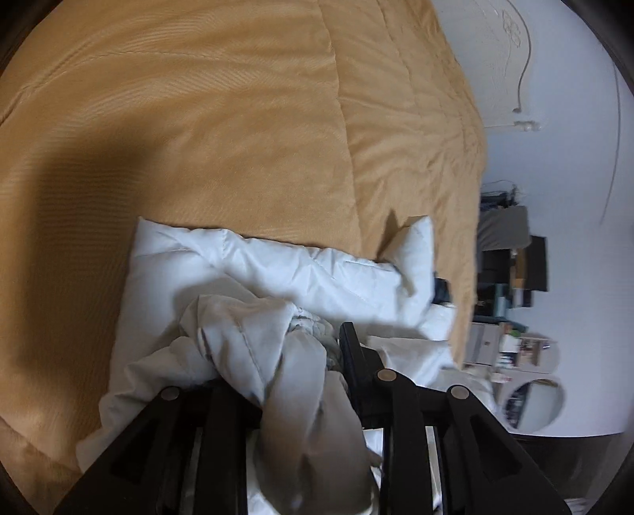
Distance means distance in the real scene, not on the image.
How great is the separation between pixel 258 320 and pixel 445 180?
618 mm

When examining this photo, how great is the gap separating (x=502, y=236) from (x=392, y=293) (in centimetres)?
172.0

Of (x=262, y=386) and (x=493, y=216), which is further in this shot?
(x=493, y=216)

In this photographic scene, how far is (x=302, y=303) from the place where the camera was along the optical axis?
164mm

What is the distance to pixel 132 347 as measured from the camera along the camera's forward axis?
0.08m

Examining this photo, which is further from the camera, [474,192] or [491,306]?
[491,306]

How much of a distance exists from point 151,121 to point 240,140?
0.07m

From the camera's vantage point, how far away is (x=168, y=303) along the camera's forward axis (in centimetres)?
9.6

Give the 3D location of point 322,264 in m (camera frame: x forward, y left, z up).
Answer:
(0.179, -0.004, 0.002)

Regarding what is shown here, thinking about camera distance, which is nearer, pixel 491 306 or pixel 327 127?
pixel 327 127

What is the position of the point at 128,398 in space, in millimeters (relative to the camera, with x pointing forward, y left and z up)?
(64, 74, -52)

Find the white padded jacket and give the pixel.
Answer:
(277, 273)

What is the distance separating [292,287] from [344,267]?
0.05m

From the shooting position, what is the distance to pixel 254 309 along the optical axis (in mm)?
86

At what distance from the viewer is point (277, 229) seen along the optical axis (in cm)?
16.9

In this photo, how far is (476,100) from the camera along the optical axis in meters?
1.00

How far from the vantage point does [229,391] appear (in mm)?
72

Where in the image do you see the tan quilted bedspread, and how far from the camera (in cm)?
[218,118], 13.8 cm

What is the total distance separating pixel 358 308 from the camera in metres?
0.20
